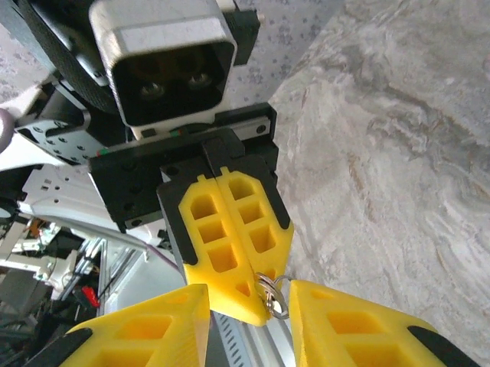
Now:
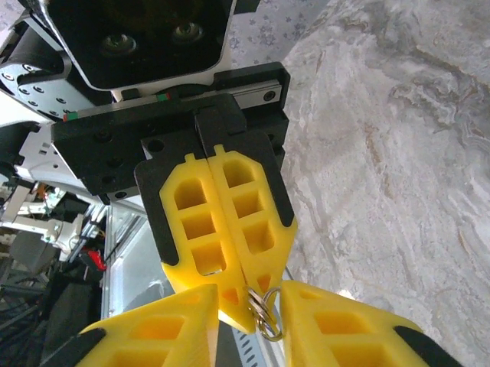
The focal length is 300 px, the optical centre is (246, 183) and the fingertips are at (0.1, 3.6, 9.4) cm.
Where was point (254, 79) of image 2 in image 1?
[247, 116]
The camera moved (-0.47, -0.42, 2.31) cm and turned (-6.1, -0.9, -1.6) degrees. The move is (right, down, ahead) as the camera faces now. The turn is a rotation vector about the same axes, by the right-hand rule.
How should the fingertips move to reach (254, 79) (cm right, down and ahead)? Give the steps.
Match in image 1: (247, 116)
Lens distortion: small
With the camera's turn undone = (247, 116) rotated by (6.1, 0.9, 1.6) degrees = (254, 82)
Shift in y = 82 − 79 = 3 px, too small to triangulate
Estimated depth ≈ 12.2 cm
Right of the camera = (x − centre x) × depth ÷ focal length = (254 − 246) × 12.2 ÷ 300 = 0.3 cm
Down from the camera = (y − centre y) × depth ÷ focal length = (79 − 183) × 12.2 ÷ 300 = -4.2 cm
From the fingertips = (right, down, depth) − fingertips = (0.3, -4.2, 12.2) − (0.1, 3.6, 9.4) = (0.2, -7.8, 2.8) cm
Between the fingers? no
